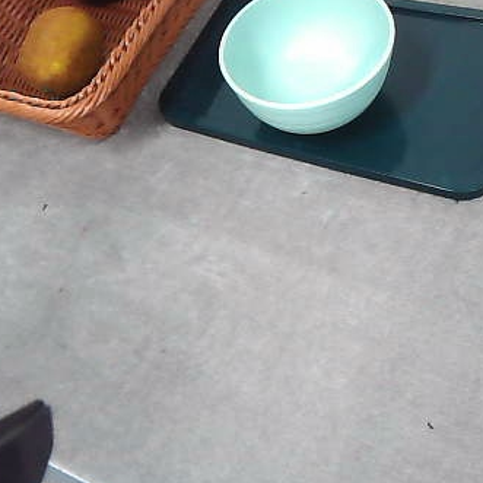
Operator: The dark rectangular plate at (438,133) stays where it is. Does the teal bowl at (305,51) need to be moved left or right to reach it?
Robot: right
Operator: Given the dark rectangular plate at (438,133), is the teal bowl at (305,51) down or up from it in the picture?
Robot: up
